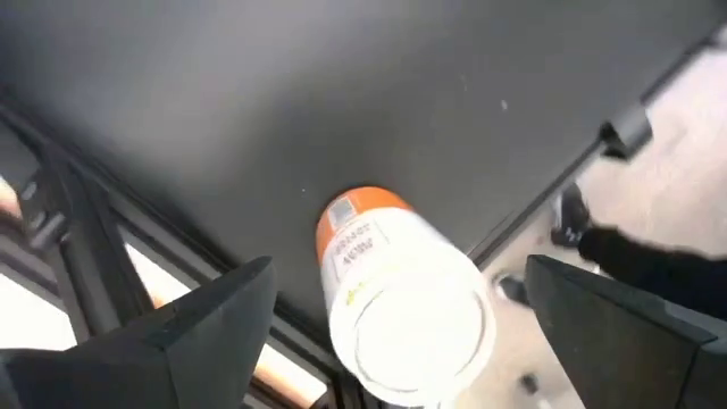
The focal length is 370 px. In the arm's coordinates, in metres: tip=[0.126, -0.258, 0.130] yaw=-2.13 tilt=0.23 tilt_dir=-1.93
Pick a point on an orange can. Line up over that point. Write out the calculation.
Orange can: pixel (392, 289)
Where the gripper would land: (336, 174)
Offset right in the image ~ 0.003 m
Offset up in the image ~ -0.016 m
Image right, in the arm's axes = (cos(yaw), sin(yaw)) = (cos(-2.13), sin(-2.13)) = (-0.531, -0.848)
Image up, in the arm's axes = (-sin(yaw), cos(yaw)) = (0.848, -0.531)
Move = offset right * image right + offset up * image up = 0.003 * (-0.531, -0.848) + (-0.016) * (0.848, -0.531) = (-0.015, 0.006) m
Target = tip + move = (0.126, -0.258) + (-0.015, 0.006) = (0.111, -0.252) m
Distance to move = sqrt((-0.015)**2 + 0.006**2) = 0.016 m
Already lined up (within 0.02 m)? 0.016 < 0.02, so yes
